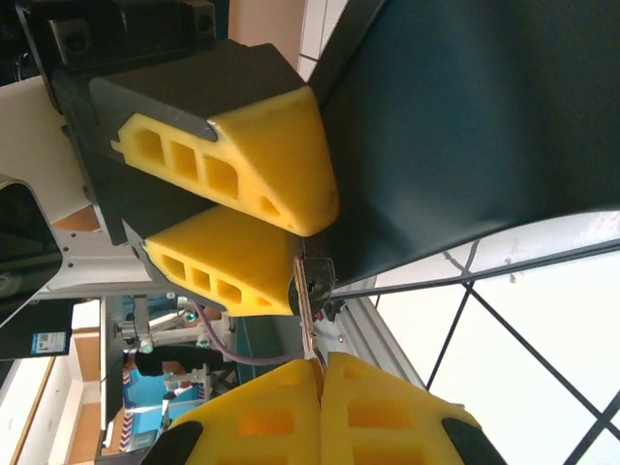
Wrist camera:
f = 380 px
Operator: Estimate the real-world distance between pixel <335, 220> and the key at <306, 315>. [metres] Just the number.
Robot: 0.034
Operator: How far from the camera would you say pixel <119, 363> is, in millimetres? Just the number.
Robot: 1013
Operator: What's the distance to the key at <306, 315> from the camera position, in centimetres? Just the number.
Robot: 9.4
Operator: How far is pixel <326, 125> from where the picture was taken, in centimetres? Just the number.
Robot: 10.8
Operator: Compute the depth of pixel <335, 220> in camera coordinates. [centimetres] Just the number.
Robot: 11.6
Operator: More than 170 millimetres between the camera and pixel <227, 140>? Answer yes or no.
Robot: No.
